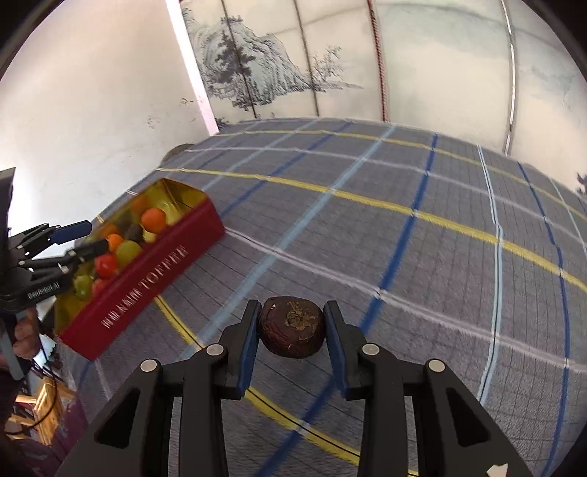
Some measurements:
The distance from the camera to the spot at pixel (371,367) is 67 mm.
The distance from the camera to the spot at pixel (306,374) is 129 mm.
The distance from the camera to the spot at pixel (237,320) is 168 mm.
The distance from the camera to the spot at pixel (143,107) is 1160 mm.
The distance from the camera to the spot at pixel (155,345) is 159 mm.
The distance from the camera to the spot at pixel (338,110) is 928 mm.
